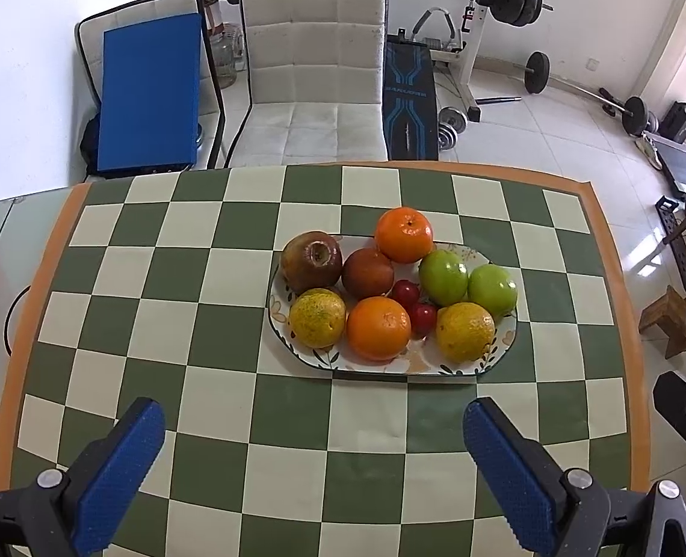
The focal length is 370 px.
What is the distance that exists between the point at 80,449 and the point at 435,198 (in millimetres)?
561

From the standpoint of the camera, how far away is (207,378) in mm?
369

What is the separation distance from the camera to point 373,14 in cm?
81.1

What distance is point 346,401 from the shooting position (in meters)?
0.37

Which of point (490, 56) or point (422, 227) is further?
point (490, 56)

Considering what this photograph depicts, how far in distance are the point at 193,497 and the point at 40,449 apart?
0.22m

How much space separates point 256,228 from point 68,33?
966 millimetres

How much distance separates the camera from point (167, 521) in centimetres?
29.2

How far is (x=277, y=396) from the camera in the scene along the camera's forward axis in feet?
1.20

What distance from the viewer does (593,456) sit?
1.112ft

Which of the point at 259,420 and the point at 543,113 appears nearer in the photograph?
the point at 259,420

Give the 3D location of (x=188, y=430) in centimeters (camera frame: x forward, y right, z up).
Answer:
(34.1, -16.1, -16.1)

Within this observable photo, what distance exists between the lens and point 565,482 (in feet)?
0.22

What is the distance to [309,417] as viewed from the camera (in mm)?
358

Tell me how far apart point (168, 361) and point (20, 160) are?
0.75 metres

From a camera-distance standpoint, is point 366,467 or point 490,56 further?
point 490,56

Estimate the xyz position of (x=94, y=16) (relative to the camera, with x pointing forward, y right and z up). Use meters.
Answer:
(0.690, -0.704, 0.791)
